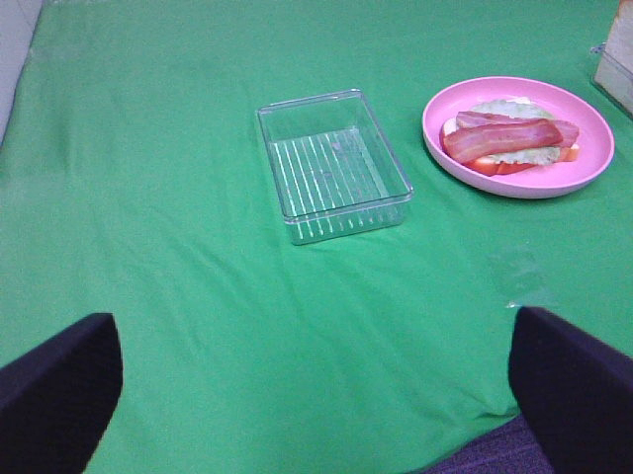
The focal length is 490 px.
To look directly at the plate at column 555, row 180, should a person sharing the camera's viewpoint turn left or right?
A) left
B) right
Answer:
B
To push the bacon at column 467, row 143 off the farther of the photo's left and right edges, which side of it do I poke, right or left?
A) left
B) right
Answer:
B
Would a person facing the camera need to reach to their left to get the plate at column 555, row 180?
A) yes
B) no
Answer:
A
If you covered the left half of this photo with your hand, would most of the bacon still be visible?
A) yes
B) no
Answer:
A
